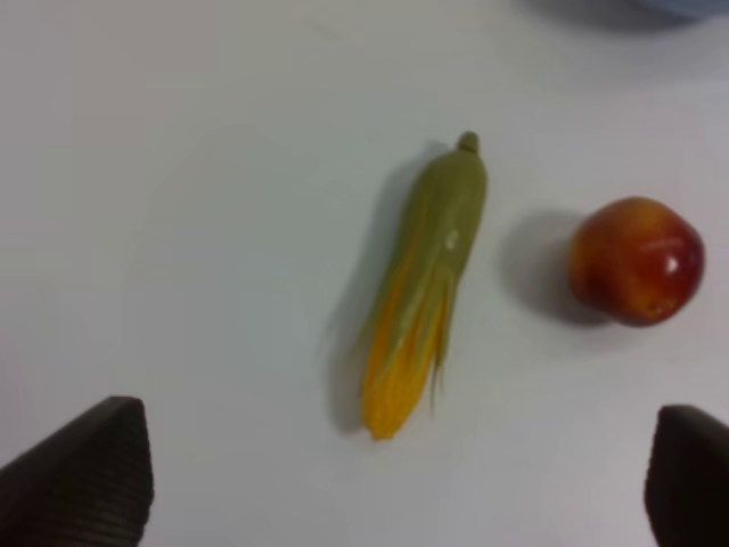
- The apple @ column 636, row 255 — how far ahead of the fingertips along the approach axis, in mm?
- 256 mm
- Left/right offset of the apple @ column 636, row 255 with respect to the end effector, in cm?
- 15 cm to the right
